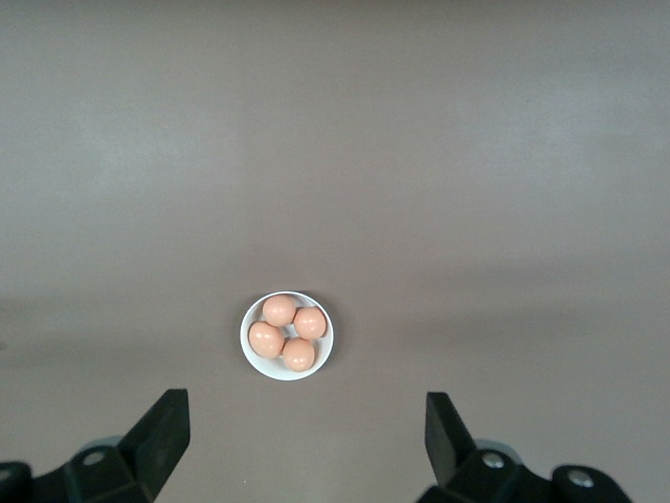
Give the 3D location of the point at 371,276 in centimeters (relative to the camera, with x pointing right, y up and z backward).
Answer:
(4.6, -3.1, -55.6)

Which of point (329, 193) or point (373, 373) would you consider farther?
point (373, 373)

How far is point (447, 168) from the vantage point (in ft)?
1.763

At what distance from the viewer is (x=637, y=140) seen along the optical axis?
0.539 metres

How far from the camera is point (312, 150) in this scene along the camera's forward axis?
529 mm

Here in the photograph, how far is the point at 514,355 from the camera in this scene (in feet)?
1.898

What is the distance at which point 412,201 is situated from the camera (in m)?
0.542

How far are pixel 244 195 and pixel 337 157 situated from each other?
13.2 centimetres

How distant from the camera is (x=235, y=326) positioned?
56.0 centimetres

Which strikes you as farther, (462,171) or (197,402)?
(197,402)

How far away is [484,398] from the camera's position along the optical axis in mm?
586

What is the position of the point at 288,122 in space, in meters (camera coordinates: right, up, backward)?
(-0.063, 0.169, -0.522)

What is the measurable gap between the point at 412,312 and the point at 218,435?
332 mm

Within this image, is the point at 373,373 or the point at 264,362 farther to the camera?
the point at 373,373

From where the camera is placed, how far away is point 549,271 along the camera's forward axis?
562mm

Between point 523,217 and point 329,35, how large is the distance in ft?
1.150

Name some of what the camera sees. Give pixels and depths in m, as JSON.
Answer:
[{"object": "bowl", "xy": [254, 362], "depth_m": 0.525}]

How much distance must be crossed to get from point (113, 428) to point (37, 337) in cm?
16.5
